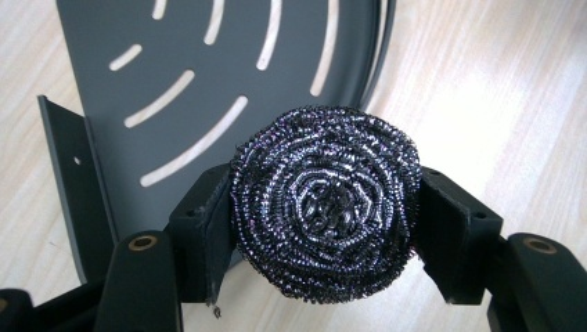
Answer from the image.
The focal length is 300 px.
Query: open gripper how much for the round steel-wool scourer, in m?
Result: 0.053 m
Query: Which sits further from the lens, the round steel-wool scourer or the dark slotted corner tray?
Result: the dark slotted corner tray
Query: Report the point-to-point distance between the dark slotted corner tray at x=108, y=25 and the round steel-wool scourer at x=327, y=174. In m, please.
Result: 0.209 m
